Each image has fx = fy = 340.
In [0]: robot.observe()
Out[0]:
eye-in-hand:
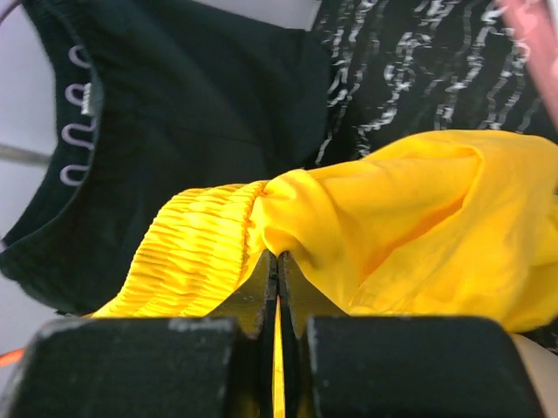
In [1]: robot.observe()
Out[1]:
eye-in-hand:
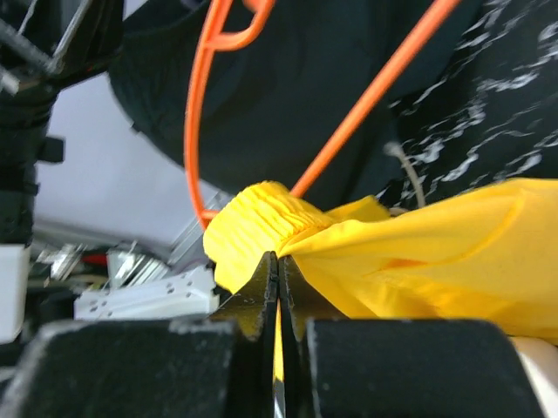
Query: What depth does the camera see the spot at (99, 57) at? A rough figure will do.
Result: Approx. 21cm
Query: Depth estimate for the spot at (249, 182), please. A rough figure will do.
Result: Approx. 43cm
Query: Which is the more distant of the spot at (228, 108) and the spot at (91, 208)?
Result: The spot at (91, 208)
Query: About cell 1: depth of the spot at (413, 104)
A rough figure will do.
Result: Approx. 57cm
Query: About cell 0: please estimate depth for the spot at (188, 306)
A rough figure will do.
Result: Approx. 15cm
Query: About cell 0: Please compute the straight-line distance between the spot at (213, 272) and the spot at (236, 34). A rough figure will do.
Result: Approx. 49cm
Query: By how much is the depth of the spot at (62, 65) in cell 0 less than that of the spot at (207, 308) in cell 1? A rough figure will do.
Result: 13cm
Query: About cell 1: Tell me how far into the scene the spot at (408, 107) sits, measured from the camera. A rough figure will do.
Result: Approx. 58cm
